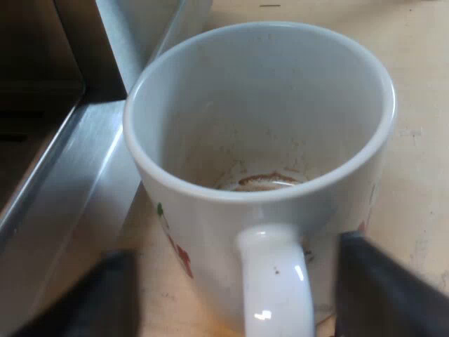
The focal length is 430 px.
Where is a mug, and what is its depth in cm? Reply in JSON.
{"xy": [259, 126], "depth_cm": 18.7}
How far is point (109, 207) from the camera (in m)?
0.183
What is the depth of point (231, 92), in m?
0.171
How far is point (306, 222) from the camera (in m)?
0.120
